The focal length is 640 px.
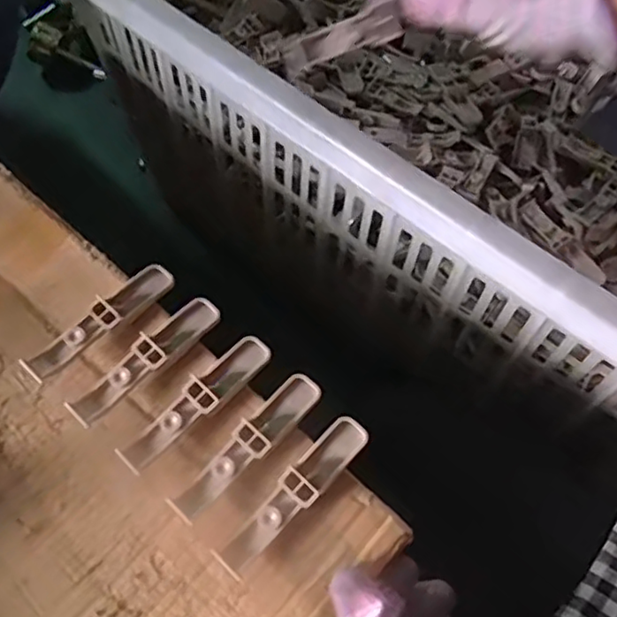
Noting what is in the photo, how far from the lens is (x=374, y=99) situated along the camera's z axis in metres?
0.633

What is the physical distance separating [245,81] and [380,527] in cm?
30.5

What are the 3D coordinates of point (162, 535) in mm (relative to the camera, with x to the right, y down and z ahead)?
(-78, 121, 342)

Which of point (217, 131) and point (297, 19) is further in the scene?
point (297, 19)

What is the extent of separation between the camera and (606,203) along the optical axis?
1.860ft

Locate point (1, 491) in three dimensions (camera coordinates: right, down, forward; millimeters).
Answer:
(-171, 101, 357)

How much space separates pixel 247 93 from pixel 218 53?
4.0 centimetres

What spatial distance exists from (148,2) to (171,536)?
372mm

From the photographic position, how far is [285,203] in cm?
57.8

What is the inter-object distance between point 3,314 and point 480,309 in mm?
341

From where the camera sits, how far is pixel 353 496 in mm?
342

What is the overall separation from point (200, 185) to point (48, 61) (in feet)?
1.490

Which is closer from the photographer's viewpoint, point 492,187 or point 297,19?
point 492,187

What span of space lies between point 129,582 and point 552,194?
1.563 feet

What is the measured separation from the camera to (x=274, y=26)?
666mm

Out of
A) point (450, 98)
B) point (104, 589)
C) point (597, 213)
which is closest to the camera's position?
point (104, 589)

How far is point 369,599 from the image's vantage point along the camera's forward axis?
1.002ft

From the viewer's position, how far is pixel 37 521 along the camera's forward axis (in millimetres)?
349

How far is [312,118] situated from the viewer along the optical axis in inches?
16.96

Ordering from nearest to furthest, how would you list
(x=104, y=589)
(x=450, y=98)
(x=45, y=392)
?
(x=104, y=589) → (x=45, y=392) → (x=450, y=98)

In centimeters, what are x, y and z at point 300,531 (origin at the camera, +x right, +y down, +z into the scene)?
(-0.4, 11.7, 33.5)

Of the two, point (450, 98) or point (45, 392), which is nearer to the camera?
point (45, 392)

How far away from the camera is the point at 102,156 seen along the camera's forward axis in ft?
2.922
